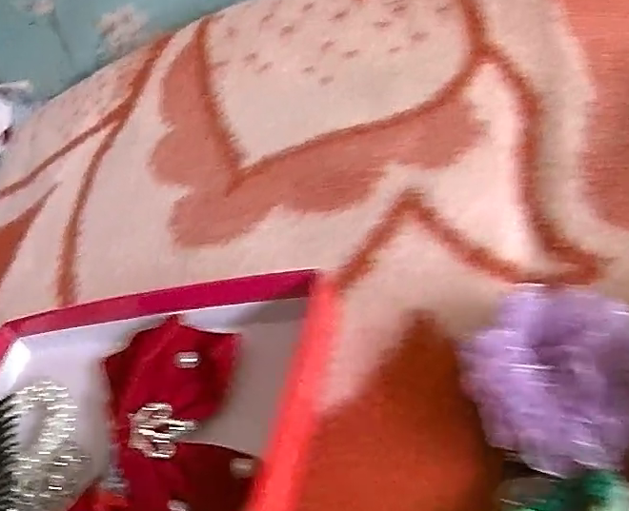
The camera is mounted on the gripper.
How far away from the viewer does pixel (x=192, y=243) sit?
34.0 cm from the camera.

How distant is pixel (x=552, y=73) from pixel (x=491, y=98)?
I'd say 4.4 cm.

Report the depth value at pixel (x=439, y=351).
Approximately 23.5 cm.

How far is pixel (x=491, y=98) from where the picture was taken?
It's about 33.4 cm away.

